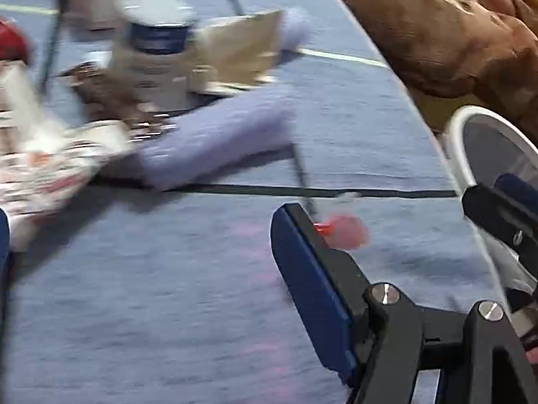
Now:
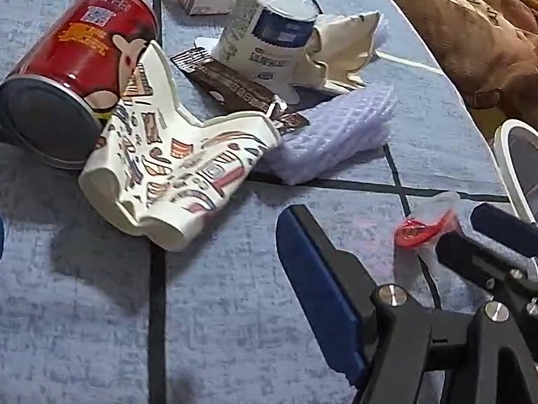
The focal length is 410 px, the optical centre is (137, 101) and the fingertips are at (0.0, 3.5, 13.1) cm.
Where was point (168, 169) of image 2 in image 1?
[20, 177]
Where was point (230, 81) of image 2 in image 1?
[106, 92]
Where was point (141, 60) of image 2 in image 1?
out of view
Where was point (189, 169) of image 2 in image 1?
[34, 176]
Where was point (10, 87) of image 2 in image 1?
out of view
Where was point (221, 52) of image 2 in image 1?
[110, 64]
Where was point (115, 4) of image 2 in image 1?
out of view
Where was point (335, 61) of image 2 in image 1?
[232, 63]
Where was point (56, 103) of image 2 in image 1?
out of view
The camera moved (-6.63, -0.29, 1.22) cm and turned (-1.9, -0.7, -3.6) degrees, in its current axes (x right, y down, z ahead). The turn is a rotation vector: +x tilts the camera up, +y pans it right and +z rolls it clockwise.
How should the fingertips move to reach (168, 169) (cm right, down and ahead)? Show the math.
Same point in image 1: (20, 177)
Lens distortion: small
With the camera's turn undone = (20, 177) rotated by (1.9, 0.7, 3.6) degrees = (22, 156)
Disparity in x = 22 − 168 = -146 px
Pixels from centre = 22 − 137 = -115 px
Depth = (focal length × move right − pixels from centre × move ahead) / disparity = (410 × (-6.63) − (-115) × 1.22) / (-146) = (-2718.3 − (-140.3)) / (-146) = -2578 / (-146) = 17.7 cm
Right of the camera = (x − centre x) × depth / focal length = (168 − 137) × 17.7 / 410 = 1.3 cm
Down from the camera = (y − centre y) × depth / focal length = (169 − 101) × 17.7 / 410 = 2.9 cm
Offset = (right, down, depth) − fingertips = (1.3, 2.9, 17.7) − (0.0, 3.5, 13.1) = (1.3, -0.6, 4.6) cm
Is that point where the fingertips would close? no
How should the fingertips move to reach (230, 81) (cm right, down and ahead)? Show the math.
Same point in image 1: (106, 92)
Lens distortion: small
With the camera's turn undone = (106, 92) rotated by (1.9, 0.7, 3.6) degrees = (112, 77)
Disparity in x = 112 − 230 = -118 px
Pixels from centre = 112 − 137 = -25 px
Depth = (focal length × move right − pixels from centre × move ahead) / disparity = (410 × (-6.63) − (-25) × 1.22) / (-118) = (-2718.3 − (-30.5)) / (-118) = -2687.8 / (-118) = 22.8 cm
Right of the camera = (x − centre x) × depth / focal length = (230 − 137) × 22.8 / 410 = 5.2 cm
Down from the camera = (y − centre y) × depth / focal length = (81 − 101) × 22.8 / 410 = -1.1 cm
Offset = (right, down, depth) − fingertips = (5.2, -1.1, 22.8) − (0.0, 3.5, 13.1) = (5.2, -4.6, 9.7) cm
Is that point where the fingertips would close? no
